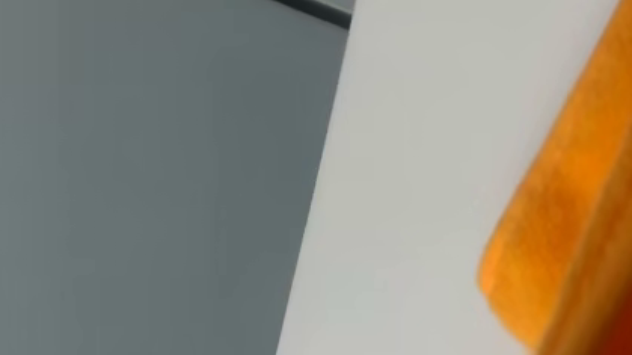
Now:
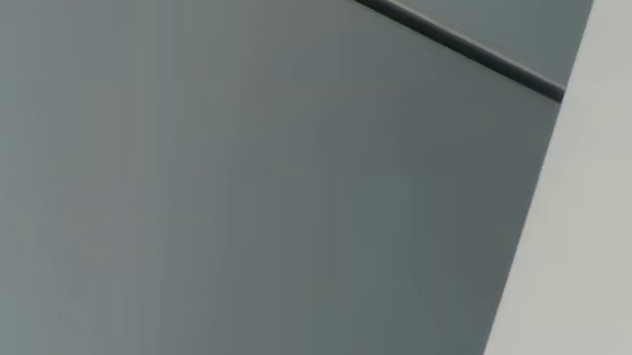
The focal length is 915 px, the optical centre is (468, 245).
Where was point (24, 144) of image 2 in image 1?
out of view
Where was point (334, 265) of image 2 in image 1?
[146, 233]
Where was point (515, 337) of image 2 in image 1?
[314, 303]
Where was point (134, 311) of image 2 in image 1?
out of view
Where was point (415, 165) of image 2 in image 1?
[231, 118]
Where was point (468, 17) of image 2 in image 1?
out of view
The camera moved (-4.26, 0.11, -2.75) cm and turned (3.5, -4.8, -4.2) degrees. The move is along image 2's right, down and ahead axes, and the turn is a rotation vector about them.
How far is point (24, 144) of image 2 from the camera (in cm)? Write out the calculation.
Match in image 1: out of view, so can't triangulate
Estimated depth ≈ 40.7 cm
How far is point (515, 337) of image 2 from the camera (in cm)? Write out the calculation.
Match in image 1: (314, 303)
Lens distortion: small
With the camera's turn undone = (314, 303) rotated by (-3.5, 4.8, 4.2) degrees = (385, 350)
Shift in x = 385 − 515 = -130 px
Pixels from centre = 385 − 468 = -83 px
Depth = (focal length × move right − pixels from centre × move ahead) / shift = (915 × (-4.26) − (-83) × (-2.75)) / (-130) = (-3897.9 − 228.25) / (-130) = -4126.15 / (-130) = 31.7 cm
